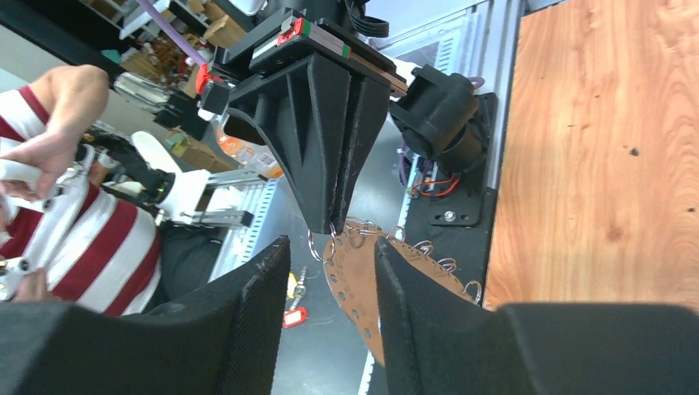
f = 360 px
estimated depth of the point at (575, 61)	44.0 centimeters
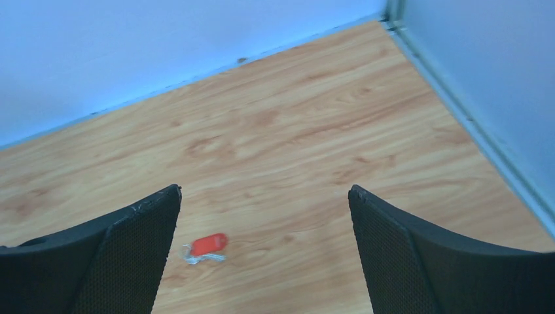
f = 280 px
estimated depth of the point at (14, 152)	53.7 centimeters
